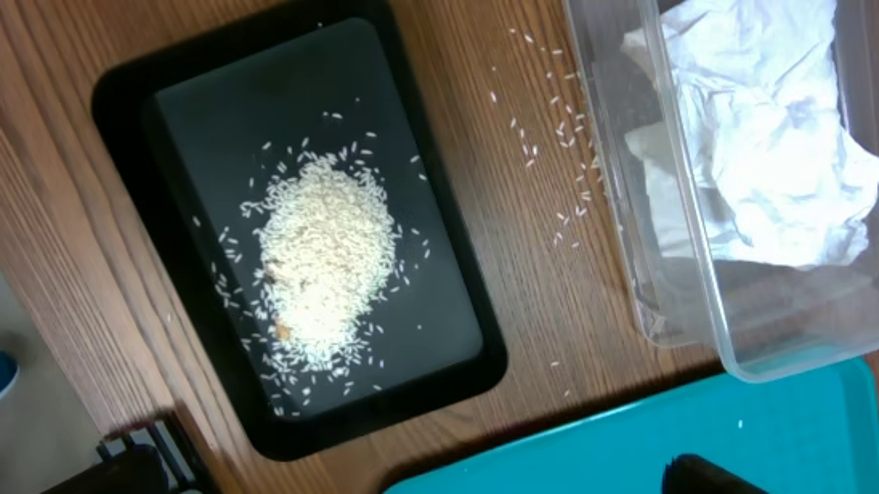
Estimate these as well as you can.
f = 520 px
### the white napkin located at [785, 170] less than 730 mm from the end effector fingertips
yes

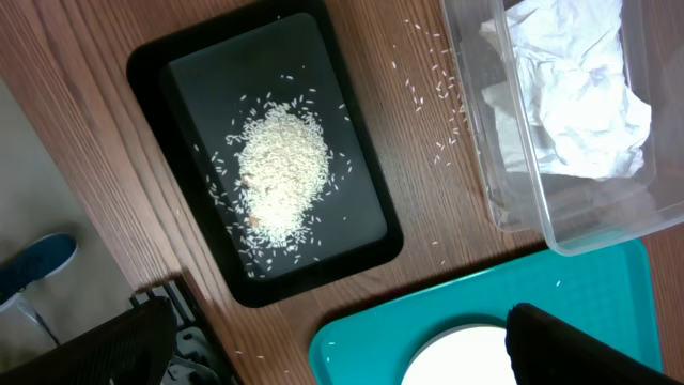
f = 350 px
### the white napkin located at [588, 116] less than 500 mm from the end effector fingertips
yes

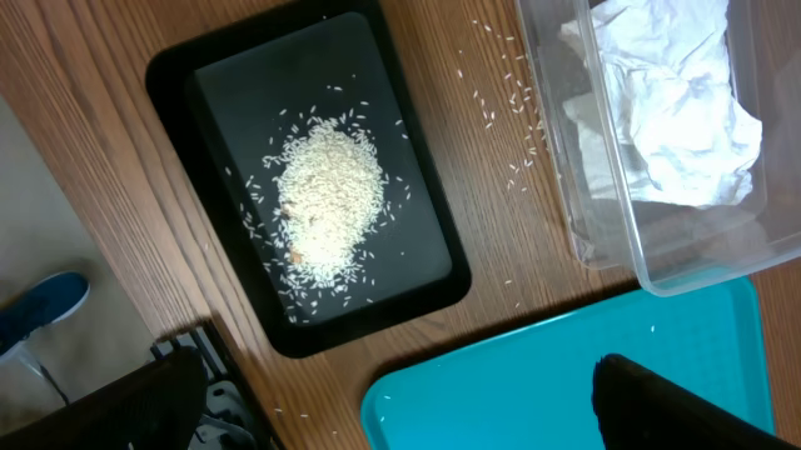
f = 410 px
### the white napkin located at [688, 133] less than 700 mm from the end effector fingertips
yes

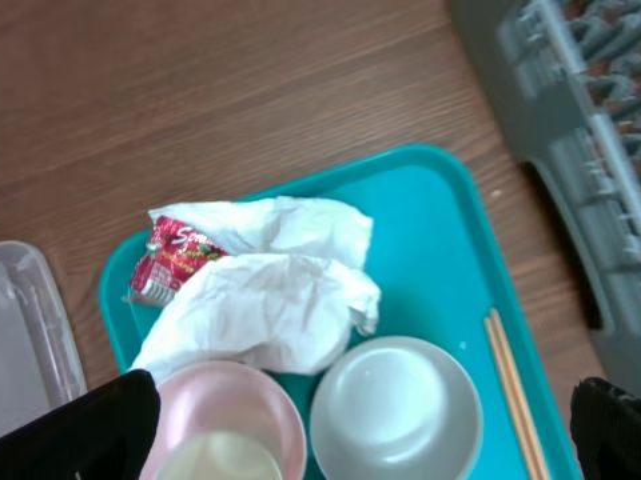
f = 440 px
### the pink bowl located at [222, 395] less than 100 mm from the end effector fingertips
no

